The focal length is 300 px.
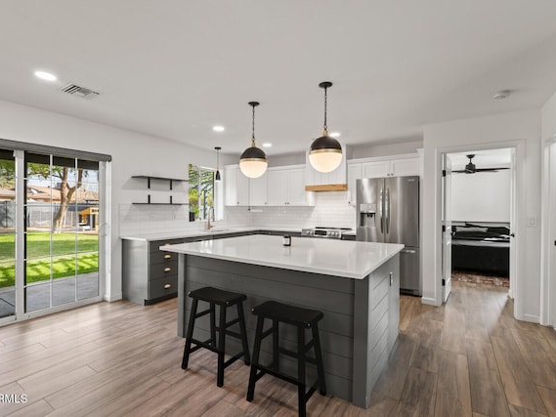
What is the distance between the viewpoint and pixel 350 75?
270 cm

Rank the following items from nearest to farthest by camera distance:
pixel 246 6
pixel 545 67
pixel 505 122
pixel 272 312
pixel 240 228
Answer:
1. pixel 246 6
2. pixel 272 312
3. pixel 545 67
4. pixel 505 122
5. pixel 240 228

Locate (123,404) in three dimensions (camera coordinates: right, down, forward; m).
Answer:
(-1.03, 1.31, 2.01)

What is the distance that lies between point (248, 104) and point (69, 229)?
2.88 meters

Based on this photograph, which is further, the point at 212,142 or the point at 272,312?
the point at 212,142

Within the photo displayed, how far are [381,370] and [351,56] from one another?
2.48 metres

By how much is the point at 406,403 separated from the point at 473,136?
131 inches

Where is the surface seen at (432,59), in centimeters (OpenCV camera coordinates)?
(120, -117, 241)

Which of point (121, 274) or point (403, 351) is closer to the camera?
point (403, 351)

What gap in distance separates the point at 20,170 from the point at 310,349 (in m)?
3.74

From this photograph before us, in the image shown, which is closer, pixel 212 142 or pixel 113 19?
pixel 113 19

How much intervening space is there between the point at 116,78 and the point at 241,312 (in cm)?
235

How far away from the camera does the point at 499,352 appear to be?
2856 millimetres

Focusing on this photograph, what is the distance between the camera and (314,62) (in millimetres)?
2447

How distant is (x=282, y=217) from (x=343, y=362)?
4.66 meters

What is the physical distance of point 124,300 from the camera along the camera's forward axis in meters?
4.32

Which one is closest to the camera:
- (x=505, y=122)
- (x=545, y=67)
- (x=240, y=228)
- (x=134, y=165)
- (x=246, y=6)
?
(x=246, y=6)

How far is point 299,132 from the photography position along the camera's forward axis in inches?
185

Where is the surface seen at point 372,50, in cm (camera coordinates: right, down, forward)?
(70, -117, 228)

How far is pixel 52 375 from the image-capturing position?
2344mm

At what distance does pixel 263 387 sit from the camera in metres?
2.26

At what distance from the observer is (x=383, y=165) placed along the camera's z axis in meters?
5.08

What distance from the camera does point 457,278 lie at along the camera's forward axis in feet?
19.1
